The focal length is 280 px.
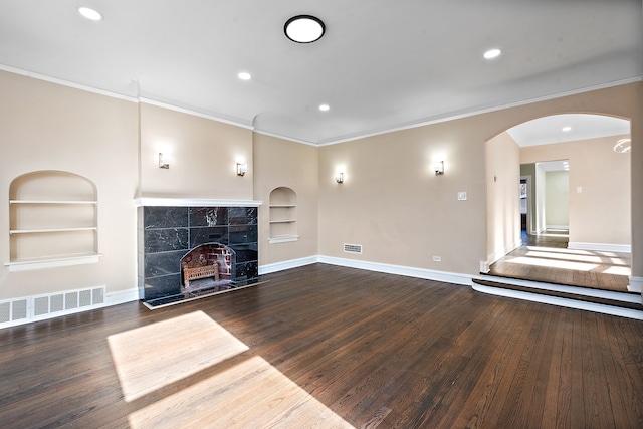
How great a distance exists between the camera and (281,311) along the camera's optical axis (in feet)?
12.0

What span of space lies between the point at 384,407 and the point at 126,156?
4.50 meters

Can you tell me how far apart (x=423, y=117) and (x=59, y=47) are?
16.7ft

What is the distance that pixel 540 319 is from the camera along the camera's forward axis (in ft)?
10.9

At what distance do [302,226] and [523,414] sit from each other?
520 cm

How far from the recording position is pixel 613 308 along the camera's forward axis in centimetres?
341

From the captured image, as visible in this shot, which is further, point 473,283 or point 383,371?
point 473,283

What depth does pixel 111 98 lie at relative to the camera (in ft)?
13.0

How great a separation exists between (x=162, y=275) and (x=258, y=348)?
2306mm

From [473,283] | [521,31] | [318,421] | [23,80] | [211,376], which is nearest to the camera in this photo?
[318,421]

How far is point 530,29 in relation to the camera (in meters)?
2.63

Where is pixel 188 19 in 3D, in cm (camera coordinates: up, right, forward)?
(174, -119, 250)

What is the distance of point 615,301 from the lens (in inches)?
134

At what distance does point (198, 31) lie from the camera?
2.67m

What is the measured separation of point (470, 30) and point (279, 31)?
71.5 inches

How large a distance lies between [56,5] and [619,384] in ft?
17.6

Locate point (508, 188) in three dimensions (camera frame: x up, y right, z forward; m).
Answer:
(0.62, 4.48, 6.67)

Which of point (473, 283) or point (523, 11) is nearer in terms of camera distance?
point (523, 11)

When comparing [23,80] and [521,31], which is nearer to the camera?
[521,31]

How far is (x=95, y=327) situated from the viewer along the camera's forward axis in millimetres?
3207

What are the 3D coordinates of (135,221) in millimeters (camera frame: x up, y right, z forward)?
(-105, -2794, 4184)

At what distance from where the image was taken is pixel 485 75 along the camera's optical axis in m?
3.55

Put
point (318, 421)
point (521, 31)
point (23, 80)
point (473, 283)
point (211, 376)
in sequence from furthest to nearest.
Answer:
1. point (473, 283)
2. point (23, 80)
3. point (521, 31)
4. point (211, 376)
5. point (318, 421)
